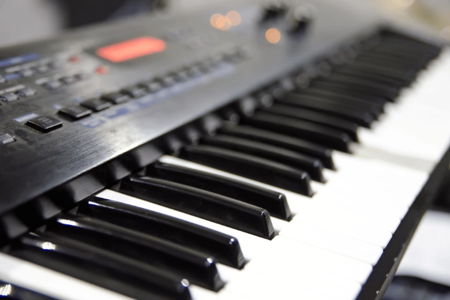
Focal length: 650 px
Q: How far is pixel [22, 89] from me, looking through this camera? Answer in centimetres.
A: 35.4
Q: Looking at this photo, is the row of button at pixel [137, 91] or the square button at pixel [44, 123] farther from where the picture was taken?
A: row of button
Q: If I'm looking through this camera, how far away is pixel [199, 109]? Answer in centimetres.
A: 39.1
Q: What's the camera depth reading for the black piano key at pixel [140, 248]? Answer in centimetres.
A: 28.3
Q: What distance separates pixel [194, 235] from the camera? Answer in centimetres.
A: 29.5
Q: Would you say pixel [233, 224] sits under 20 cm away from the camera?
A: No.
